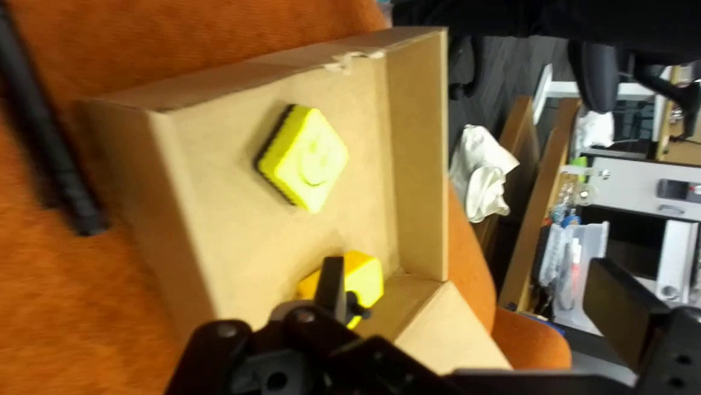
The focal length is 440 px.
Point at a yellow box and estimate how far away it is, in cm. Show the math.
Pixel: (310, 160)
Edge pixels: (282, 194), (327, 120)
Apparent size = sqrt((327 - 282)^2 + (194 - 120)^2) = 87 px
Real size ≈ 5.5 cm
Depth = focal length * real size / apparent size = 440 * 5.5 / 87 = 27.8 cm
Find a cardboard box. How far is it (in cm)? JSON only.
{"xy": [416, 151], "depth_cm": 38.6}
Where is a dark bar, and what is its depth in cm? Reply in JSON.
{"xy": [54, 126], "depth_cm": 16.5}
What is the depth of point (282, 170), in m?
0.27
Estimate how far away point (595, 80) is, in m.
1.02
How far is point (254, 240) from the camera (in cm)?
28.0
